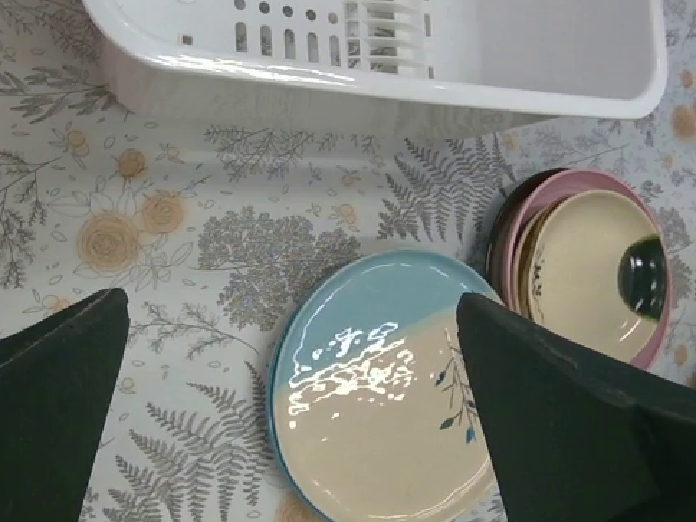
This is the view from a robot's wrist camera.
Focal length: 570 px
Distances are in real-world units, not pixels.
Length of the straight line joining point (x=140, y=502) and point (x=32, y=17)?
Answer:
324 millimeters.
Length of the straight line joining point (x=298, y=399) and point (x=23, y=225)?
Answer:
213 millimeters.
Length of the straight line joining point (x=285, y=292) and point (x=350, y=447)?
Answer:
119 millimeters.
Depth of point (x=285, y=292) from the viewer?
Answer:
416 millimeters.
